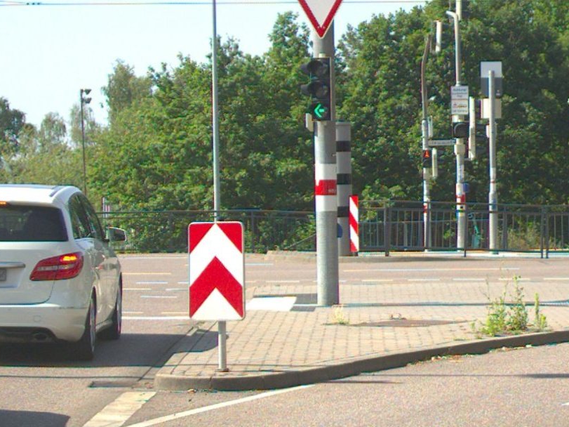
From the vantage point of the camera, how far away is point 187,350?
73.0ft

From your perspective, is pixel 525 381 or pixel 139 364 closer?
pixel 525 381

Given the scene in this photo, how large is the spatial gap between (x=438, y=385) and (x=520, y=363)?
1.99 meters

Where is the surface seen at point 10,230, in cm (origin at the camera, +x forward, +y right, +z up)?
(2079, -235, -15)

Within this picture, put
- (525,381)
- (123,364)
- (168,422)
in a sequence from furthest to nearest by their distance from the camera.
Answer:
(123,364), (525,381), (168,422)

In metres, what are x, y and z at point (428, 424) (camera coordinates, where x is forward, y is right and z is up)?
(15.70, 0.94, -1.37)

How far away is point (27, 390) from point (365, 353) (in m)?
3.62

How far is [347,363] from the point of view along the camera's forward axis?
64.2 feet

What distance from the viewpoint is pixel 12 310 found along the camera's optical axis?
67.3 ft

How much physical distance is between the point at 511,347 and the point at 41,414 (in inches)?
271

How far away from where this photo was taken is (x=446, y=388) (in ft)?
60.2

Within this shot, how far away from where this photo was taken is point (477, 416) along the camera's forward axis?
16.2m

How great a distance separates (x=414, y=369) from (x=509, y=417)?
4.23 meters

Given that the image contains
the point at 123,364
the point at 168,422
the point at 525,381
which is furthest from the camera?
the point at 123,364

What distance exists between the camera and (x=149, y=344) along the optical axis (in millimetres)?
23049

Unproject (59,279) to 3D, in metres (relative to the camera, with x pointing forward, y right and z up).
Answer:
(20.42, -1.90, -0.56)

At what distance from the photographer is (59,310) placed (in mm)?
20530

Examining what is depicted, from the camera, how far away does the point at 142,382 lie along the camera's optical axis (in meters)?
19.2

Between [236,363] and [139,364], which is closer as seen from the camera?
[236,363]

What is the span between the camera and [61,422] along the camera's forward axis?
15.8 metres

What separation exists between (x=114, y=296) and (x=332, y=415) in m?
5.26

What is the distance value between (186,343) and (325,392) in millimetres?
4996

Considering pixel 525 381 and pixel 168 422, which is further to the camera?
pixel 525 381
